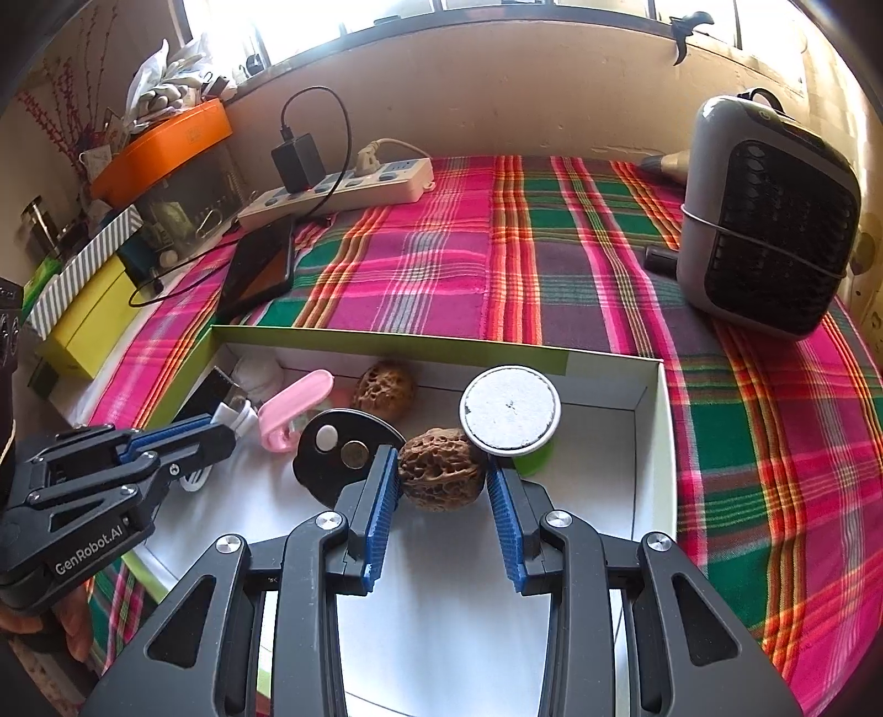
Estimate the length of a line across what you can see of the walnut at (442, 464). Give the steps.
Real span ≈ 2.9 cm
Edges: (442, 428), (442, 510)
Apparent span = 510 − 428 = 82 px
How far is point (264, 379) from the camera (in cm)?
16.7
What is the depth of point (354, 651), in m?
0.092
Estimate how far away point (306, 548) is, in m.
0.066
